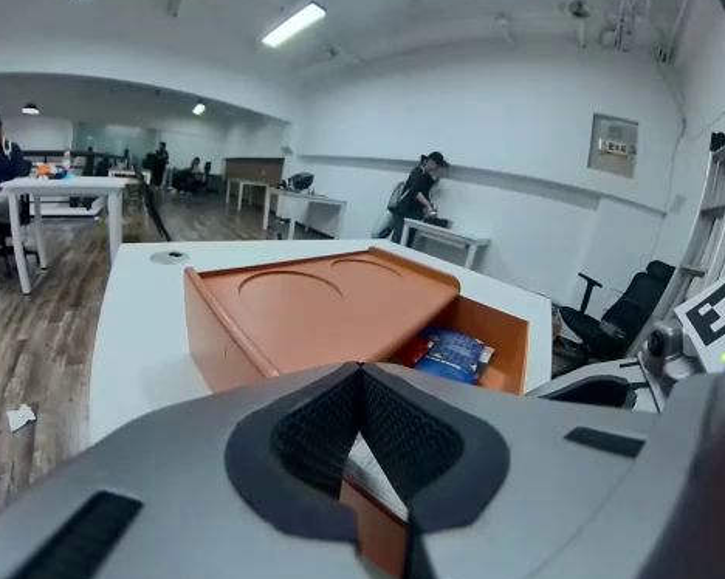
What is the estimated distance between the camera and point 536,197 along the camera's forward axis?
1.92 m

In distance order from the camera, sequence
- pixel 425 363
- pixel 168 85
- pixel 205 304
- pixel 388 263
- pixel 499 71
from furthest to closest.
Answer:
pixel 168 85 > pixel 499 71 > pixel 388 263 > pixel 425 363 > pixel 205 304

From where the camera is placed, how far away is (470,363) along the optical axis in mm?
200

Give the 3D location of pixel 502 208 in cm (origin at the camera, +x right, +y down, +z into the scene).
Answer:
(148.9, -81.3, 216.2)

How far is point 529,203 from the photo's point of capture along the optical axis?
1.98m

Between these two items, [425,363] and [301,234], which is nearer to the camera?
[425,363]

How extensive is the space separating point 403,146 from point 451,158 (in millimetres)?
697

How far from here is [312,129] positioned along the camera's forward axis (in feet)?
11.84

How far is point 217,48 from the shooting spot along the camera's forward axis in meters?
2.16

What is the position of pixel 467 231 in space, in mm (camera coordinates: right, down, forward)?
(1188, -630, 2469)

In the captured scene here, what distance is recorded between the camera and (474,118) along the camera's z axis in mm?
2009

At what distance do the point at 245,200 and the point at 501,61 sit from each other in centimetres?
598.2

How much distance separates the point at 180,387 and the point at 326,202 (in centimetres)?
345.3

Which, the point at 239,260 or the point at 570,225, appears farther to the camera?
the point at 570,225

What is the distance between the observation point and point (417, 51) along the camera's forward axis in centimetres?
209.6

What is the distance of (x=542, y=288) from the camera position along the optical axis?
6.860 feet

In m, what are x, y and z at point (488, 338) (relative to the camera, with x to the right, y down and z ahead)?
(0.142, 0.059, 0.251)

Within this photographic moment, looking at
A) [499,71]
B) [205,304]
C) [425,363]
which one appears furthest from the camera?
[499,71]

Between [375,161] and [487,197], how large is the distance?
1657 millimetres

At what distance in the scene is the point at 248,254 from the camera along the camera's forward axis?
436 mm

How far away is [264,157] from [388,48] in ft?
12.05

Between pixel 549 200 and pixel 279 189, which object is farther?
pixel 279 189

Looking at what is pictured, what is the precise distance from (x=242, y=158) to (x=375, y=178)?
3.84 m
